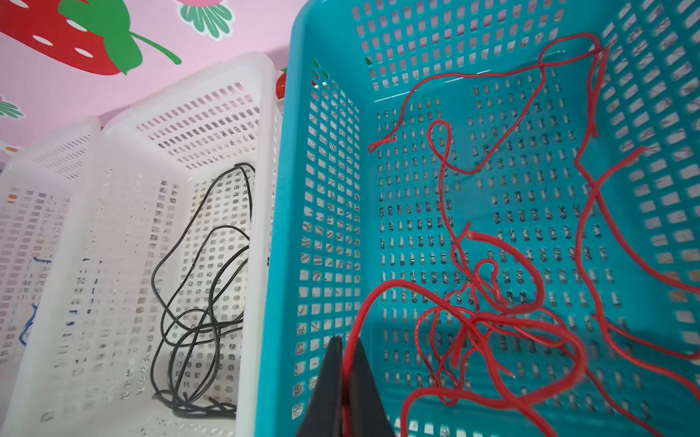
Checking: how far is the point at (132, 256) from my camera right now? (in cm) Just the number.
30.2
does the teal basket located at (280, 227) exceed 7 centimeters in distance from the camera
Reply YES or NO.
YES
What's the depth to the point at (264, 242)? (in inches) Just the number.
6.5
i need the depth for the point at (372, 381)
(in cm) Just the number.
7.1
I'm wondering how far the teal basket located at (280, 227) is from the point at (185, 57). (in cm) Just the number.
29.4
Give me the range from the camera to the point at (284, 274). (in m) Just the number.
0.153
